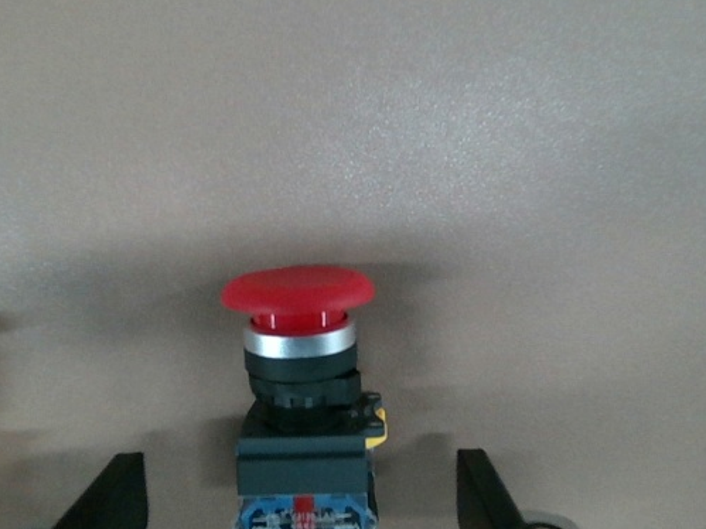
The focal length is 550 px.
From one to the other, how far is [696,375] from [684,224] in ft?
0.148

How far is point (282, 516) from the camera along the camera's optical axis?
0.463 feet

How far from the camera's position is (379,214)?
6.23 inches

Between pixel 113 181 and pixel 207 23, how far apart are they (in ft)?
0.172

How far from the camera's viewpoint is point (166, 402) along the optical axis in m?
0.164

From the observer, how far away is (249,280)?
0.148m

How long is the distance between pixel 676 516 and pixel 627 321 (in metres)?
0.063

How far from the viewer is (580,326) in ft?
0.530

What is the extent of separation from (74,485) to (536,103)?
180 mm

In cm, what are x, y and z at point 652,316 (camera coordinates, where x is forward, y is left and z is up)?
(16.1, -8.7, -1.5)

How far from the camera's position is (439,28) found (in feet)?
0.501

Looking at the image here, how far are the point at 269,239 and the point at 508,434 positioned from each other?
0.302 feet

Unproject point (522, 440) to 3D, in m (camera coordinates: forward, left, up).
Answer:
(0.165, -0.051, -0.053)

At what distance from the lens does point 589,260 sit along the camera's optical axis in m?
0.160

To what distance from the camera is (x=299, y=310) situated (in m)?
0.138

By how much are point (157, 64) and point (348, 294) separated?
0.280ft

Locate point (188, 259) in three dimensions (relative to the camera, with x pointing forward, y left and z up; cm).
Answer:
(16.0, 4.8, 0.1)

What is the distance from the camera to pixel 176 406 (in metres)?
0.164
